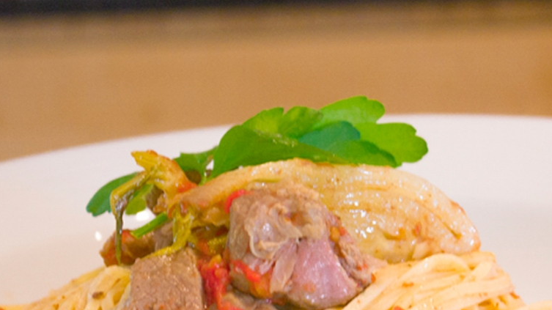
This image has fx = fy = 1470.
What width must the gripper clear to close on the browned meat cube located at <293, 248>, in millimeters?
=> It's about 35 mm across.
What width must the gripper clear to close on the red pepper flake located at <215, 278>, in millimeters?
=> It's about 6 mm across.
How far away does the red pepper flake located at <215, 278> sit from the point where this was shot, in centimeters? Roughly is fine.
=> The depth is 34 cm.
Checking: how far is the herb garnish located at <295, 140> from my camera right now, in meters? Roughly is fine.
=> 0.35 m.
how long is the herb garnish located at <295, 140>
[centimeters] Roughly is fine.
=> Best guess, 8 cm.
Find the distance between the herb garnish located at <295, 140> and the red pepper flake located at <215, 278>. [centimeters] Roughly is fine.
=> It comes to 4 cm.
